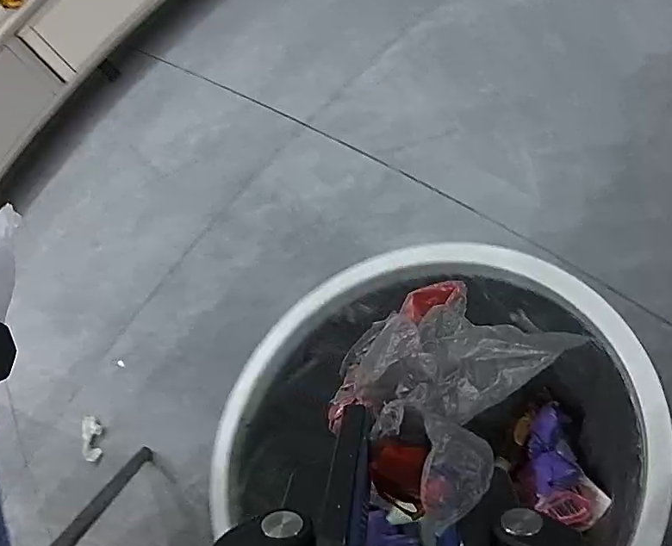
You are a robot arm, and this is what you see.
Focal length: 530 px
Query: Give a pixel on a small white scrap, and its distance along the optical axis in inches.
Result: (x=90, y=436), 29.6 inches
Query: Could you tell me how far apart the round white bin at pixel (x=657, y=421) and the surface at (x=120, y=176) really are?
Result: 44.9 inches
